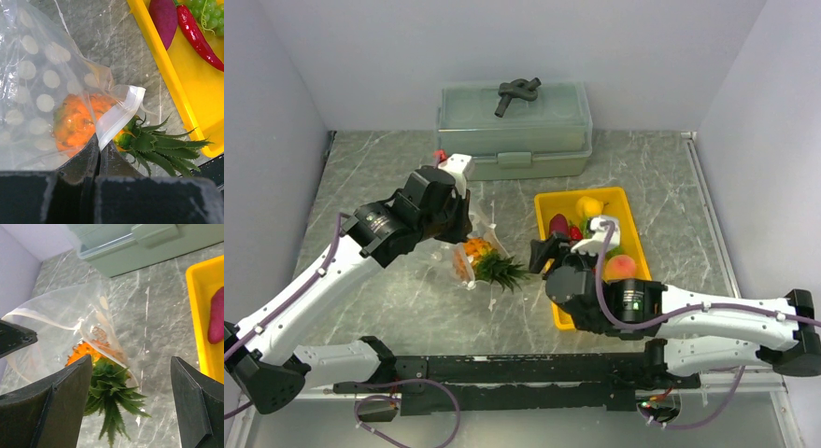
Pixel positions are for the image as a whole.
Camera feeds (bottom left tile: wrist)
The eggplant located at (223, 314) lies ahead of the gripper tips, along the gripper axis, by 17 centimeters.
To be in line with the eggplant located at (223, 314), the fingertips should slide 15 centimeters to the right.
